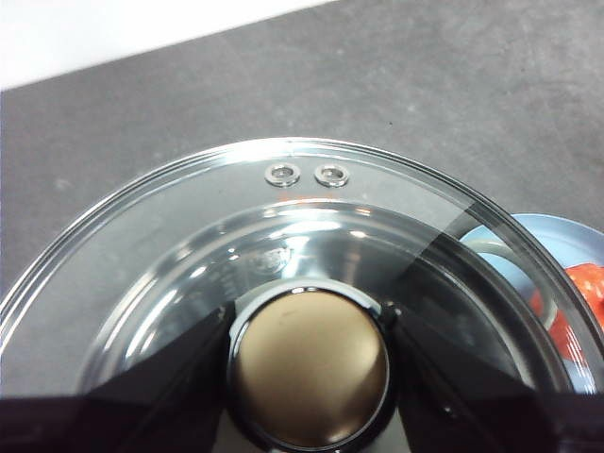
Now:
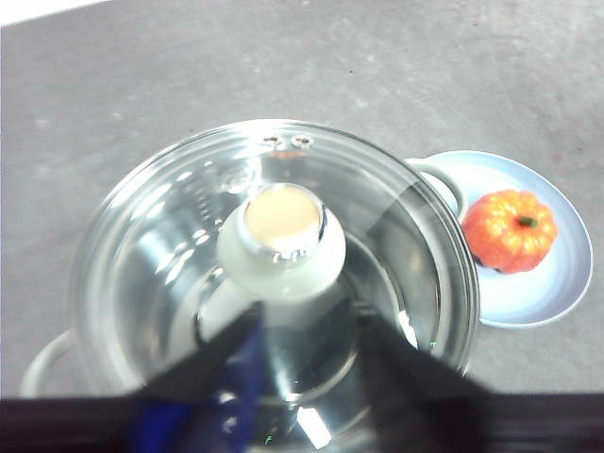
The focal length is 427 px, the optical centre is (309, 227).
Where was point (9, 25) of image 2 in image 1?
[36, 80]
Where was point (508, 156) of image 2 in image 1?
[574, 216]
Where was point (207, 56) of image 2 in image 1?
[237, 109]
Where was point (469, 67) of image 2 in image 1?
[520, 116]
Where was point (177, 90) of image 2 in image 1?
[206, 146]
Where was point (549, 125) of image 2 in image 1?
out of view
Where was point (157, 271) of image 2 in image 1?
hidden
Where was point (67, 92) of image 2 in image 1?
[91, 151]
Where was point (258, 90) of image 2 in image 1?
hidden
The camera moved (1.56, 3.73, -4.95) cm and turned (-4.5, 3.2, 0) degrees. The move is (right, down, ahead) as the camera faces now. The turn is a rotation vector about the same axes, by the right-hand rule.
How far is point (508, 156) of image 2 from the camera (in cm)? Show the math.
In image 1: (574, 216)
Lens distortion: small
With the camera's turn undone = (574, 216) rotated by (4.5, -3.2, 0) degrees = (543, 183)
Parallax in x = 543 − 508 = 35 px
Pixels from centre = 543 − 309 = 234 px
Depth = (focal length × move right − pixels from centre × move ahead) ÷ parallax = (427 × 1.56 − 234 × (-4.95)) ÷ 35 = (666.12 − (-1158.3)) ÷ 35 = 1824.42 ÷ 35 = 52.1 cm
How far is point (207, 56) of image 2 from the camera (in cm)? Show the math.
In image 1: (237, 109)
Lens distortion: small
With the camera's turn undone = (237, 109) rotated by (4.5, -3.2, 0) degrees = (210, 70)
Parallax in y = 70 − 56 = 14 px
Pixels from centre = 70 − 227 = -157 px
Depth = (focal length × move down − pixels from centre × move ahead) ÷ parallax = (427 × 3.73 − (-157) × (-4.95)) ÷ 14 = (1592.71 − 777.15) ÷ 14 = 815.56 ÷ 14 = 58.3 cm
